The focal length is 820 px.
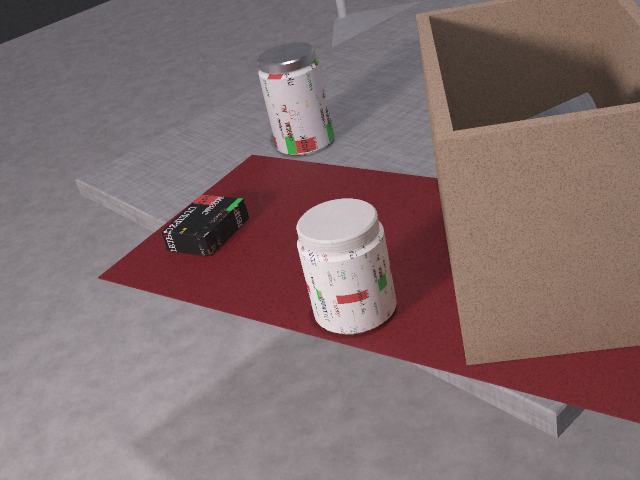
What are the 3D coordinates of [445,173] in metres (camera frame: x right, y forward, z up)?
(0.094, 0.621, 0.050)

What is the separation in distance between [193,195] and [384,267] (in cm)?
41.4

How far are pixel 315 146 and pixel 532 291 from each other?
514mm

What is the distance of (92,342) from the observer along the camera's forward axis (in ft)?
7.22

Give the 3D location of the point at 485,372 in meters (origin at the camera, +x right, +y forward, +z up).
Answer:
(0.142, 0.710, -0.114)

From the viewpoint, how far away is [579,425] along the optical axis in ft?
5.38

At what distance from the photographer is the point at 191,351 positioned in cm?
208.4

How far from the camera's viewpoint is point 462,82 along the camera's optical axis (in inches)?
34.79

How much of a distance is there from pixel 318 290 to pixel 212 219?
0.25 meters

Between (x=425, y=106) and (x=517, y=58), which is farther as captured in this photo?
(x=425, y=106)

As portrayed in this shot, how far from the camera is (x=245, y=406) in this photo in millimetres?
1875

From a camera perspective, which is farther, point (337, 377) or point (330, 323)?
point (337, 377)

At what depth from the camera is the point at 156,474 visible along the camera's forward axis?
5.743ft

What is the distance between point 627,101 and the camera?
31.25 inches

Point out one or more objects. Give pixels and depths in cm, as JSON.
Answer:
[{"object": "jar", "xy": [295, 98], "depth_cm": 108.6}]

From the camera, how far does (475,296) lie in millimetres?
681

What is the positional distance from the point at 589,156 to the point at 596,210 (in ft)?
0.16

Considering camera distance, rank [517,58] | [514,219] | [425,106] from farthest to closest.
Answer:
[425,106] → [517,58] → [514,219]
